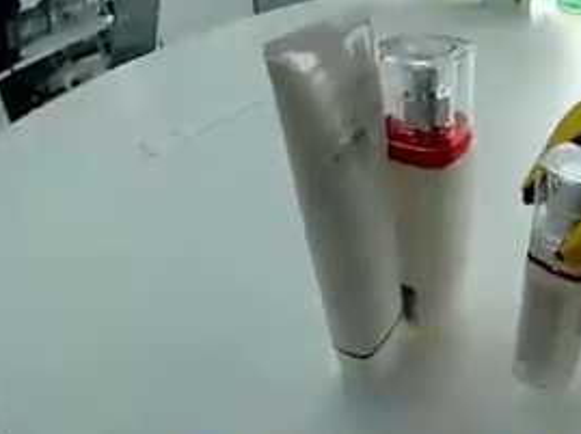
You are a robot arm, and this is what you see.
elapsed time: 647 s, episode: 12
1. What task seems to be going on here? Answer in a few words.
Picking up or placing a bottle
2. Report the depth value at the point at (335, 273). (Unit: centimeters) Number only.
18.7
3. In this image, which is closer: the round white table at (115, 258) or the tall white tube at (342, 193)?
tall white tube
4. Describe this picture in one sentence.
A white tube and two pump bottles with clear caps stand on a white table, with a yellow and black gripper reaching in at the right edge.
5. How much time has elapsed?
647 seconds
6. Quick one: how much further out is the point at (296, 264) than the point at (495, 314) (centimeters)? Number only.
7.4
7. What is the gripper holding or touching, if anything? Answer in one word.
Bottle
